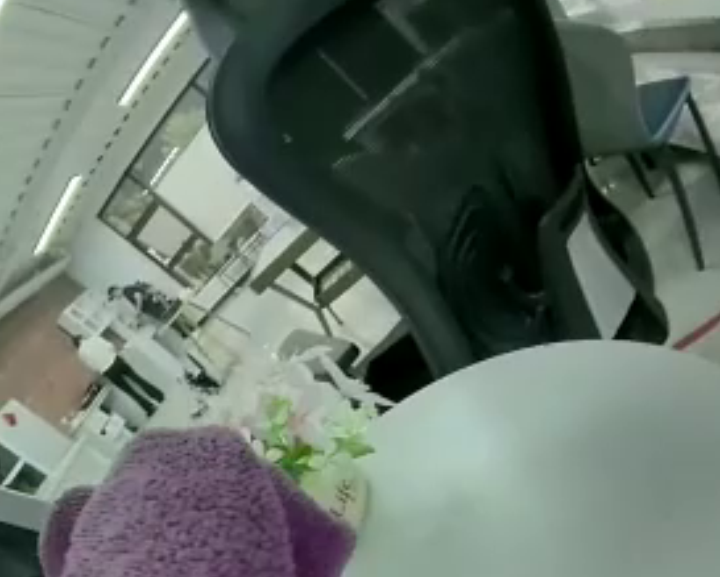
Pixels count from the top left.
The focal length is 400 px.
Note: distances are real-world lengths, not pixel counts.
direct distance point column 362, row 443–point column 497, row 451 = 10.9 cm
camera-to-point column 360, row 320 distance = 230.8 cm
point column 497, row 451 camera distance = 31.0 cm
depth reading for point column 270, row 82 = 31.5 cm
